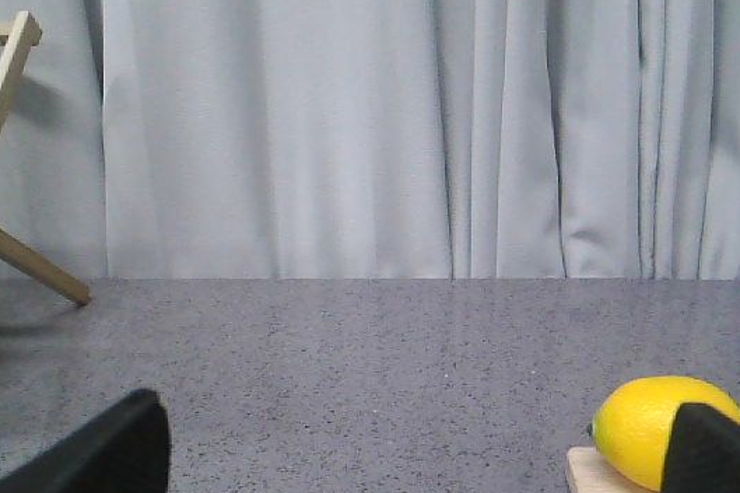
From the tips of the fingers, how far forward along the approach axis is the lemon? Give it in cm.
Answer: That'd be 23.3 centimeters.
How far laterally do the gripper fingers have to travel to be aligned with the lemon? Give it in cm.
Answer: Roughly 12.2 centimeters right for the lemon.
